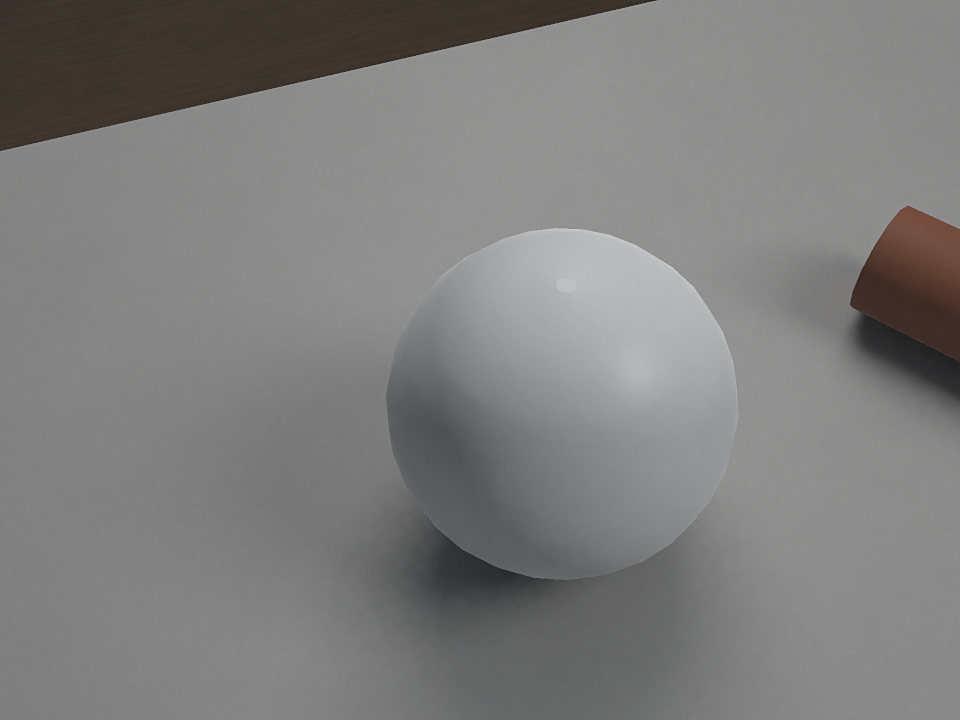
Query: Need to know the nearer one: the ball at (562, 404) or point (844, 403).
Result: the ball at (562, 404)
Query: Between point (359, 363) and point (531, 354), which is further from where the shot was taken?
Result: point (359, 363)
Query: Can you tell how far point (627, 355) is from the camera?
Result: around 6.9in
Query: Which of point (914, 320) or point (513, 258) is the shorter distance from the camera?
Result: point (513, 258)
